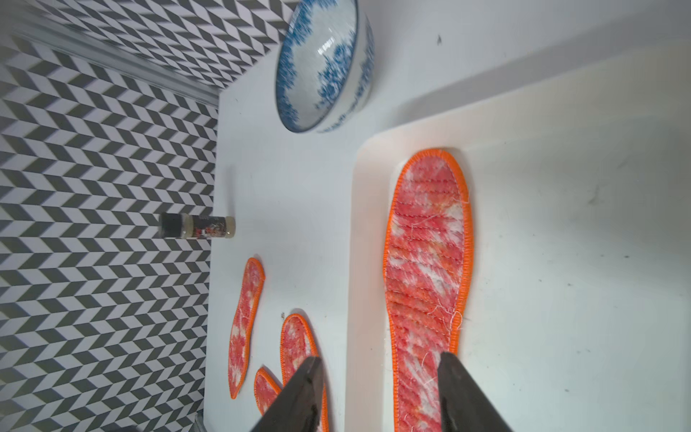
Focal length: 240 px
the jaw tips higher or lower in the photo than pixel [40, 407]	higher
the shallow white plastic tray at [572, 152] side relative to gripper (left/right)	right
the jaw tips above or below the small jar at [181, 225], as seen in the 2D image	below
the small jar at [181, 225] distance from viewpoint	38.6cm
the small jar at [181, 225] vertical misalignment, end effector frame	down by 8.5cm
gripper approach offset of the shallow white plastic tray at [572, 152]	7.3cm
